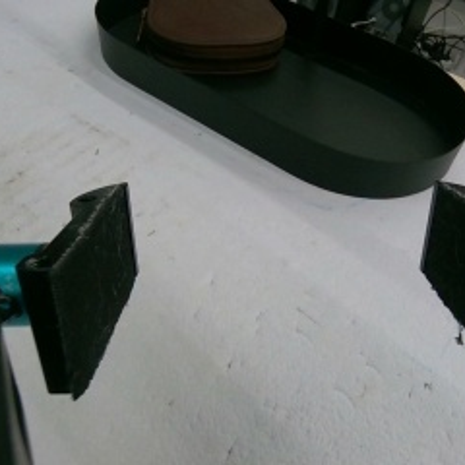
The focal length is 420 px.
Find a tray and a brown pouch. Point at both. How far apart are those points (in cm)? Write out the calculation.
Tray: pixel (355, 115), depth ≈ 31.3 cm
Brown pouch: pixel (210, 35), depth ≈ 31.1 cm
Gap in the image plane ≈ 12.3 cm
Depth gap = 31.3 - 31.1 = 0.2 cm
Total distance = √(gap in the image plane² + depth gap²) = √(12.3² + 0.2²) = 12.3 cm
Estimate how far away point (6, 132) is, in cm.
25.6
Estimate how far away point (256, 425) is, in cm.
16.4
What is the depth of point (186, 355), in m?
0.179
